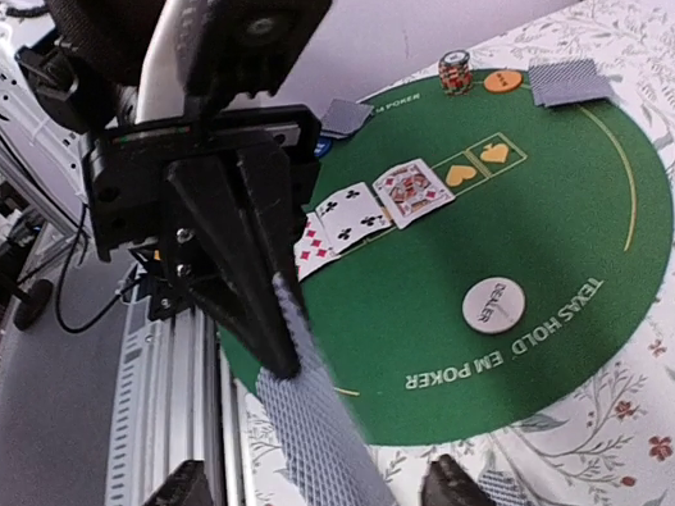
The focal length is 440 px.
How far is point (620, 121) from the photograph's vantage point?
1.210 ft

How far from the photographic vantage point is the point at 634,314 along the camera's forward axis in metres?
0.257

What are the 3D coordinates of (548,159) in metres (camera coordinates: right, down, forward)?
(0.204, -0.090, 0.382)

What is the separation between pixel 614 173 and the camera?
336 mm

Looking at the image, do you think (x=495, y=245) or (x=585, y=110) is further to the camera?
(x=585, y=110)

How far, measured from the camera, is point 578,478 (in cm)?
21.3

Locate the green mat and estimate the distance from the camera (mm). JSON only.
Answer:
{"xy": [578, 195], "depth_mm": 340}

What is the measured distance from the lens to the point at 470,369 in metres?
0.290

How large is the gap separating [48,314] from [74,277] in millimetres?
83

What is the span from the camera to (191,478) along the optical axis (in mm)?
80

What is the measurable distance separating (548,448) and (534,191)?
22.4 centimetres

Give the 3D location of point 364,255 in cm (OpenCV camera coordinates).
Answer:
(2.5, 0.2, 40.7)

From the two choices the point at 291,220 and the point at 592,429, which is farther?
the point at 592,429

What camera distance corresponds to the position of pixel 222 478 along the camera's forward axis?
31.5 centimetres

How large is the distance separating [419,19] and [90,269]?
0.677m

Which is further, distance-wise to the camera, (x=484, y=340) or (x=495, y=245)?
(x=495, y=245)

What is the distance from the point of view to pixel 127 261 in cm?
60.8

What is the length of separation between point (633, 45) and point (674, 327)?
407 millimetres
